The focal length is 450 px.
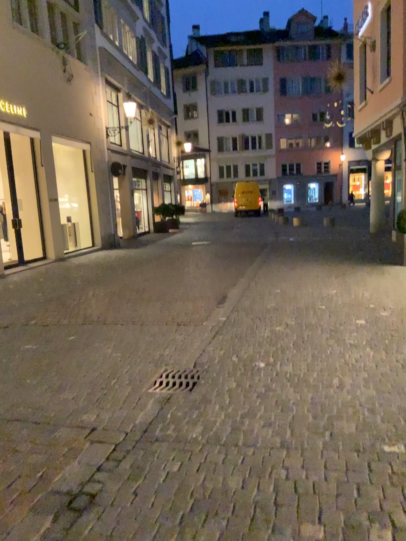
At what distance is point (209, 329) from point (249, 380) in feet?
4.92

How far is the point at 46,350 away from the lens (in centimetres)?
439

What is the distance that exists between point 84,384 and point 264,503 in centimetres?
195

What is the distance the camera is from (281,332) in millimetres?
4625

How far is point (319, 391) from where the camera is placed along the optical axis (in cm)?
315

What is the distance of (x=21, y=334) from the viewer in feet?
16.4

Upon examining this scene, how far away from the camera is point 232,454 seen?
244cm

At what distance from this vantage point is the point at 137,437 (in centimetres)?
270

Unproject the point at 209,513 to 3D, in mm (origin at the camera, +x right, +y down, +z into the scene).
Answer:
(32, 1104, 1984)

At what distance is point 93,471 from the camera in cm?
238

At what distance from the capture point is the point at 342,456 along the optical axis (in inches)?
91.7

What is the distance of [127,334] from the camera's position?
488cm

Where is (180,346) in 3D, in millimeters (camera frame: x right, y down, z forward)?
(-221, 810, 4422)

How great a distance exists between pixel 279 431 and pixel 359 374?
1063 millimetres

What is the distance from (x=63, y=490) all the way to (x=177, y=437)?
70 centimetres

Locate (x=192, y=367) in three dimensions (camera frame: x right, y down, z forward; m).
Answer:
(-0.08, 0.88, 3.82)

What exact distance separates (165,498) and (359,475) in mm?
941
